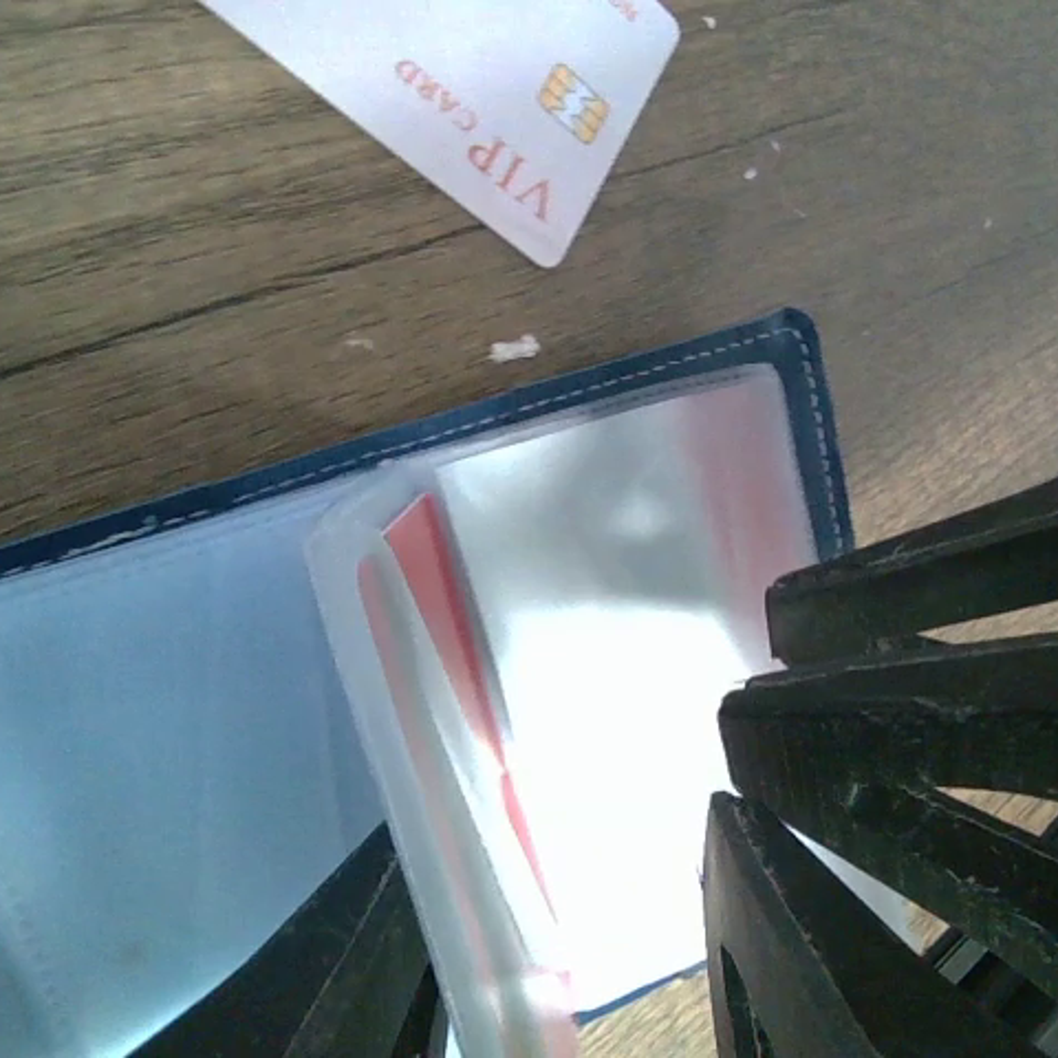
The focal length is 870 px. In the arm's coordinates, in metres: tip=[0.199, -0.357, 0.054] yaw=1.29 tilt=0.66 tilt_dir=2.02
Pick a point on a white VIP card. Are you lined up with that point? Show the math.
White VIP card: at (510, 100)
Going straight down, the gripper lands at: (459, 774)
Error right in the image ≈ 0.012 m
Error up in the image ≈ 0.104 m
Image right, in the arm's axes = (cos(yaw), sin(yaw)) = (cos(1.29), sin(1.29)) = (0.277, 0.961)
Image up, in the arm's axes = (-sin(yaw), cos(yaw)) = (-0.961, 0.277)
Move = error right × image right + error up × image up = 0.012 × (0.277, 0.961) + 0.104 × (-0.961, 0.277) = (-0.097, 0.040) m
New position = tip + move = (0.199, -0.357) + (-0.097, 0.040) = (0.102, -0.317) m
Distance to move = √((-0.097)² + 0.040²) = 0.105 m
Lined up (within 0.02 m)? 0.105 ≥ 0.02, so no
